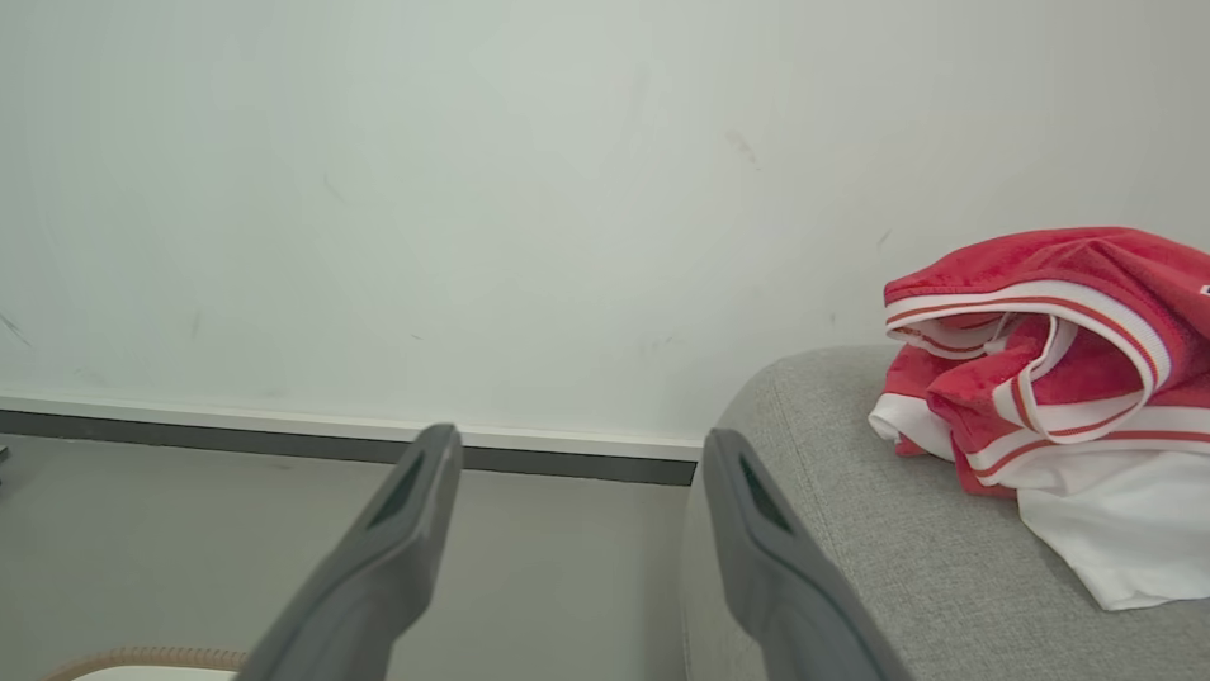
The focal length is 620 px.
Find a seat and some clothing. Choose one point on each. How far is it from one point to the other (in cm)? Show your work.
Seat: at (921, 648), depth ≈ 24.5 cm
Clothing: at (1124, 382), depth ≈ 24.7 cm
Offset across the image ≈ 13.8 cm
Depth offset = 24.7 − 24.5 = 0.2 cm
Total distance = √(offset across the image² + depth offset²) = √(13.8² + 0.2²) = 13.8 cm
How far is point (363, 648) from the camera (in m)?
0.074
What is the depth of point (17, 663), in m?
0.578
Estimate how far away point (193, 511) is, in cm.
76.5
